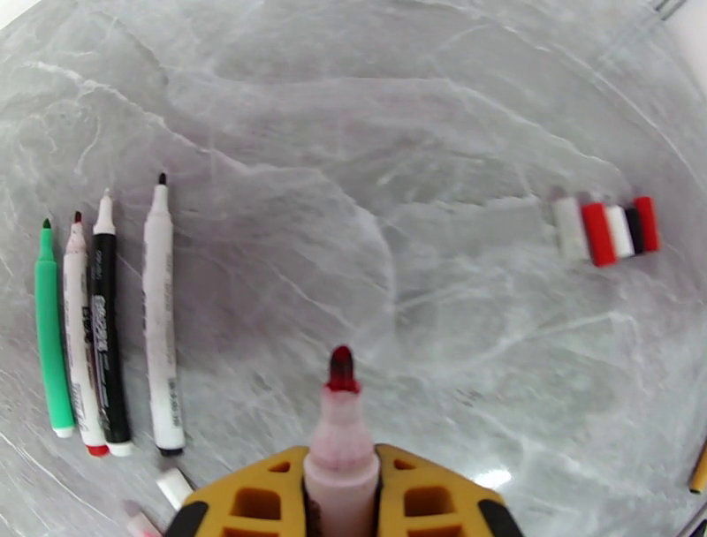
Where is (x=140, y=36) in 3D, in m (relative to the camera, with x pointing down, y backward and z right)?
(-0.168, -0.181, -0.143)

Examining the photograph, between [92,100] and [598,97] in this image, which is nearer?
[92,100]

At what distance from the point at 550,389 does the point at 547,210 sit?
103mm

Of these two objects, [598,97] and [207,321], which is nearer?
[207,321]

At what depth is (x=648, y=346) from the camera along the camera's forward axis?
0.621 ft

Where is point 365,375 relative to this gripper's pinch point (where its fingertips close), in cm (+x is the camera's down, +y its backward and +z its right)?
(-0.3, -8.2, 0.7)

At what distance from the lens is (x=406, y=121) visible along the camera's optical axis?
0.19 meters

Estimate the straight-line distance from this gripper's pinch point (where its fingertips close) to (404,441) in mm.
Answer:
90

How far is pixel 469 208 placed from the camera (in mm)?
185

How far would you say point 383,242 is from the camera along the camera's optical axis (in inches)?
7.06

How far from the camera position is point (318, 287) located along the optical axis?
174 mm

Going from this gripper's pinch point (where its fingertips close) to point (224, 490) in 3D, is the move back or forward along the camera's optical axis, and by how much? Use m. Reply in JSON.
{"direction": "back", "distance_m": 0.024}

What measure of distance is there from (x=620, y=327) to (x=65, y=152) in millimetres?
373

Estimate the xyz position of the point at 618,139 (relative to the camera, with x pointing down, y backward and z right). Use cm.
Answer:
(-10.6, -20.4, 20.6)

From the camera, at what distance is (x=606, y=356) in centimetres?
18.5

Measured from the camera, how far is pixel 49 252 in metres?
0.15

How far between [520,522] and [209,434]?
0.19 meters

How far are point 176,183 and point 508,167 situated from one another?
0.18 metres

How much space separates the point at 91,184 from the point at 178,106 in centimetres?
6.8

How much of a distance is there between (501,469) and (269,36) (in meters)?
0.29

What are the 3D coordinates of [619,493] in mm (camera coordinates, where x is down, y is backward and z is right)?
(161, -177, 207)

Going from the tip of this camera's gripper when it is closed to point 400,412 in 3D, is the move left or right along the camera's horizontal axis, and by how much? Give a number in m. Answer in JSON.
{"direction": "right", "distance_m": 0.024}

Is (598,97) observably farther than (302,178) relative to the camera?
Yes

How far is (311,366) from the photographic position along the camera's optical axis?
0.559ft

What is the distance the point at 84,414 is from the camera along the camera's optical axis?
0.14m
